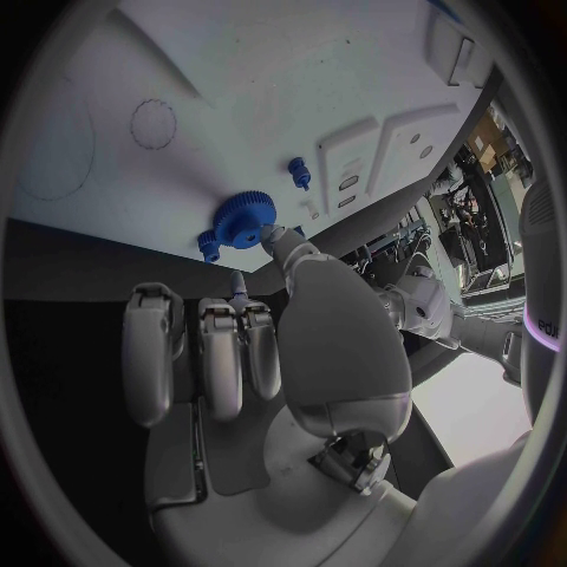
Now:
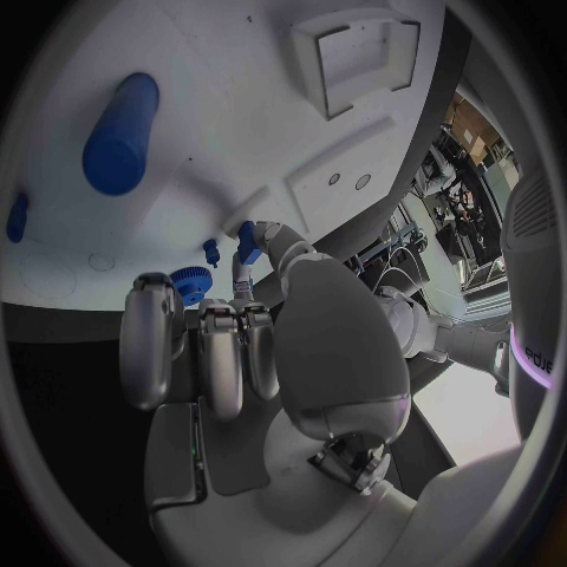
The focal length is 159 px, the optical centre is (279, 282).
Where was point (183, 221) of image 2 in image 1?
[296, 111]
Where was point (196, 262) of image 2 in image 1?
[269, 188]
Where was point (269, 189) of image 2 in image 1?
[374, 124]
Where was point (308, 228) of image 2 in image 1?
[372, 186]
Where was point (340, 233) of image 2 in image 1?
[380, 206]
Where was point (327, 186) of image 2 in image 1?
[407, 144]
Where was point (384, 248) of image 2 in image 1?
[393, 241]
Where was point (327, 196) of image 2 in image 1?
[401, 155]
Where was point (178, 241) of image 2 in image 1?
[272, 140]
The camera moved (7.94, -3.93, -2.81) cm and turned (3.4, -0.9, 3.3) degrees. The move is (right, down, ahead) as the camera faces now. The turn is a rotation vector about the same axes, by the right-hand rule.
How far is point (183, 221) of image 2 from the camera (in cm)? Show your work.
In image 1: (296, 111)
Lens distortion: too large to triangulate
Estimated depth ~ 10.5 cm
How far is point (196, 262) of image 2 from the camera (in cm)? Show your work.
In image 1: (269, 188)
Lens distortion: too large to triangulate
Estimated depth ~ 15.9 cm
